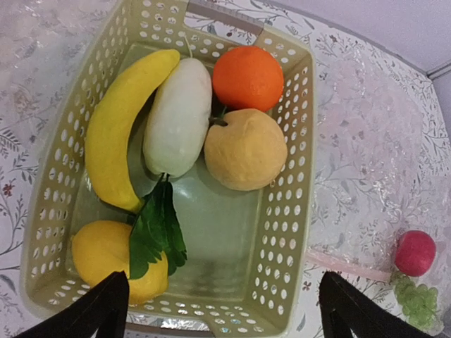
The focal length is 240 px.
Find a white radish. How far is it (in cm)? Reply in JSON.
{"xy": [177, 122], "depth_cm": 19.9}
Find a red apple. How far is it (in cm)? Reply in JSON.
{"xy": [416, 253], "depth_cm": 27.8}
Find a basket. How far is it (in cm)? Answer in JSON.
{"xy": [237, 284], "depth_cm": 23.7}
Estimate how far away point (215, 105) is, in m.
0.25
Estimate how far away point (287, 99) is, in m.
0.26
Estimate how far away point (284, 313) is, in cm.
17.1
